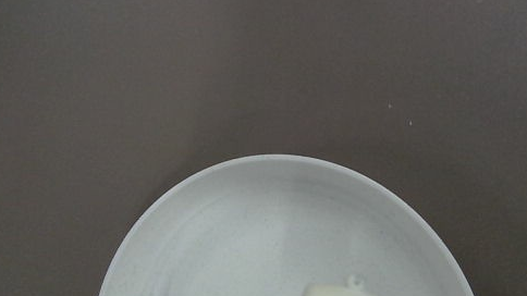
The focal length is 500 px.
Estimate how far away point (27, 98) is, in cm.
33.6
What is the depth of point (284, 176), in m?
0.258
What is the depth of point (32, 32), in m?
0.345
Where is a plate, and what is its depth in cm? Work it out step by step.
Location: (203, 287)
Edges: (106, 275), (463, 275)
Apparent size = 463 − 106 = 357 px
True size ≈ 17.8 cm
Depth = focal length × true size ÷ apparent size = 500 × 17.8 ÷ 357 = 24.9 cm
